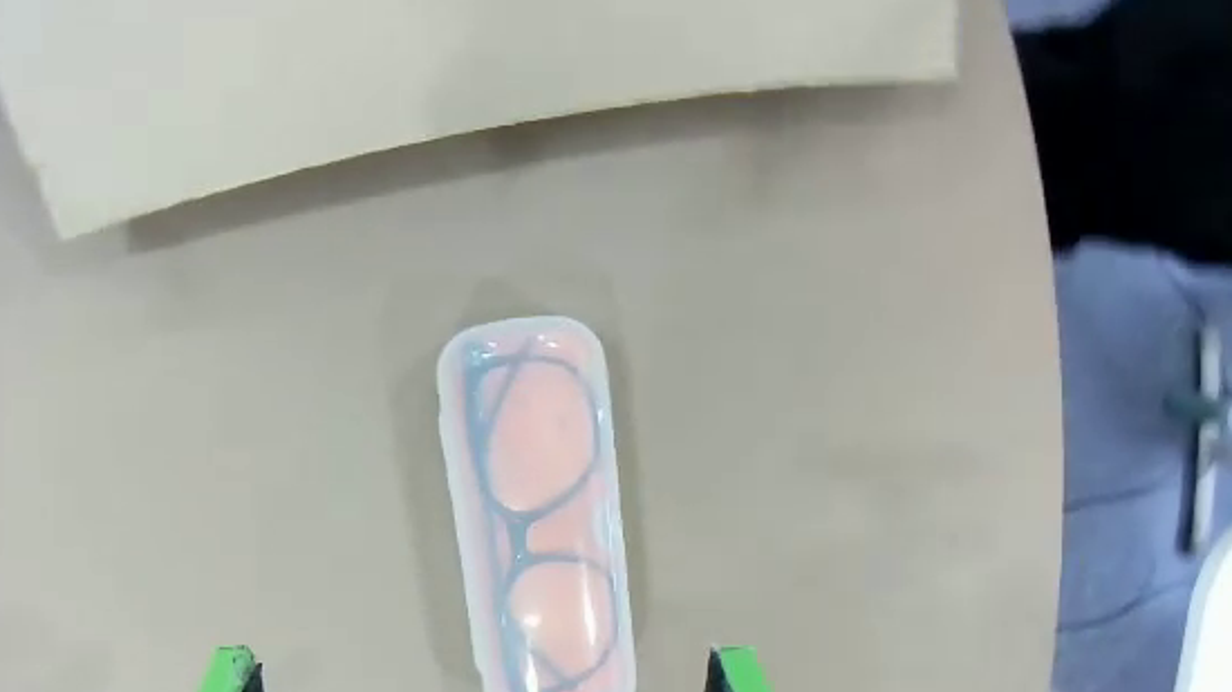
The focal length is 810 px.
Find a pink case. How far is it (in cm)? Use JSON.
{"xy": [540, 527], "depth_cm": 30.9}
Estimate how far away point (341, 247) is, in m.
0.286
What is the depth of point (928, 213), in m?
0.306
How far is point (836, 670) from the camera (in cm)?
34.5
